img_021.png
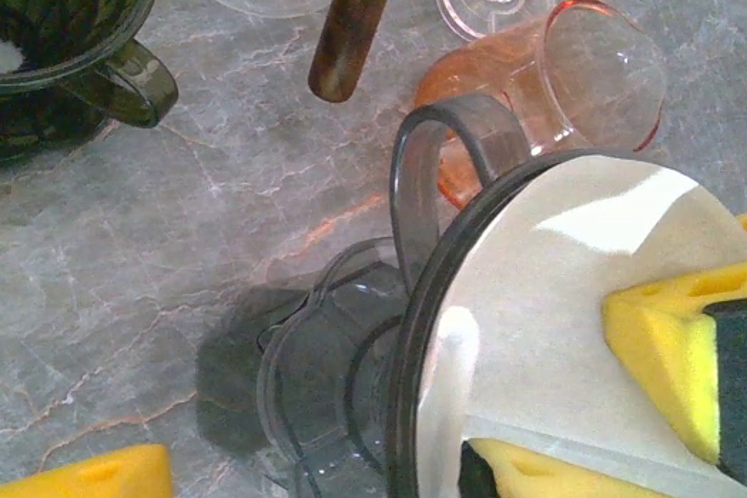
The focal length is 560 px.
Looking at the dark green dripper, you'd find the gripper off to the right in this shot.
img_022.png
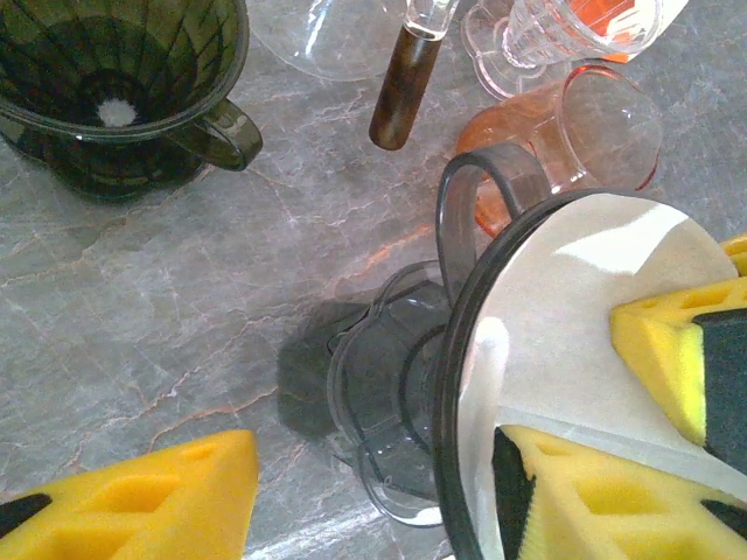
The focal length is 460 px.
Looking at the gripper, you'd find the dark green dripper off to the left in this shot.
